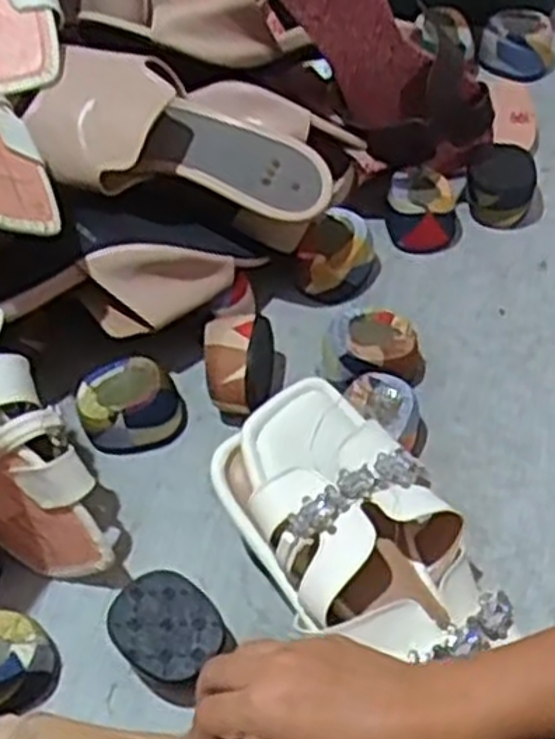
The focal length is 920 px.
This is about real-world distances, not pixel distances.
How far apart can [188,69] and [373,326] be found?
19.8 cm

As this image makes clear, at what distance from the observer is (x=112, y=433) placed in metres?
0.574

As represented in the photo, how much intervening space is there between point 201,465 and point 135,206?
0.165 m

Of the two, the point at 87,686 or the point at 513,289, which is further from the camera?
the point at 513,289

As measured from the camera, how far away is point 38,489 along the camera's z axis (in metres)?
0.491

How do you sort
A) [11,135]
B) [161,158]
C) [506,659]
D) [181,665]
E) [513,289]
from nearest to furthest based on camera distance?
1. [506,659]
2. [181,665]
3. [11,135]
4. [161,158]
5. [513,289]

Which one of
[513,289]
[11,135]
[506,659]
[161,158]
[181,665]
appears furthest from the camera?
[513,289]

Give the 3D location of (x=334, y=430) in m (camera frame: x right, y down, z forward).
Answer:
(0.032, 0.034, 0.506)

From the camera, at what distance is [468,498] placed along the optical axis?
1.798 feet

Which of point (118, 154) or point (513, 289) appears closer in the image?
point (118, 154)

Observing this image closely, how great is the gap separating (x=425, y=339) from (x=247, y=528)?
0.208 m

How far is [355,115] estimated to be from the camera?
2.099ft

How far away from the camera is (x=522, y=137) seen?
0.726 meters

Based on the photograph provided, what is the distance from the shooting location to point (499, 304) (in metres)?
0.644

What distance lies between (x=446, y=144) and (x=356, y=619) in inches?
14.36

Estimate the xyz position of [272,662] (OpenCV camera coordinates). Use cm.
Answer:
(-0.2, 13.1, 40.2)

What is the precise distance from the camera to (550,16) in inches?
30.75

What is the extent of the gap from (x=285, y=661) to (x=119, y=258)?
277 mm

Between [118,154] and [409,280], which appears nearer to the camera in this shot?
[118,154]

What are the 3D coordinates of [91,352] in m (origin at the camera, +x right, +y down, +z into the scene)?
(-0.125, -0.011, 0.645)

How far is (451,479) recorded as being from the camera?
0.560 meters

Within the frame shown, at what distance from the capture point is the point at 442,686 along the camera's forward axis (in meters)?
0.385

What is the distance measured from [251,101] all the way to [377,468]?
264 mm
